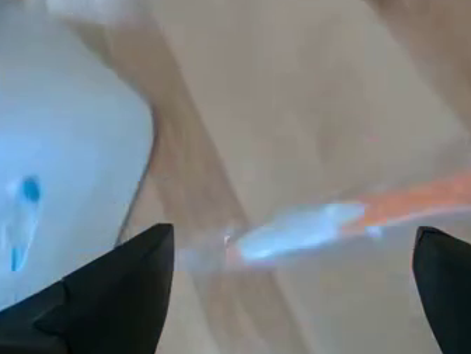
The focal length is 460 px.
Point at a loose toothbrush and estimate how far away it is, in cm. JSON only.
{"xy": [436, 198], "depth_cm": 13.6}
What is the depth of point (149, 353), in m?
0.089
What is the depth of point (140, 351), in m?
0.085
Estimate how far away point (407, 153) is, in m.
0.143
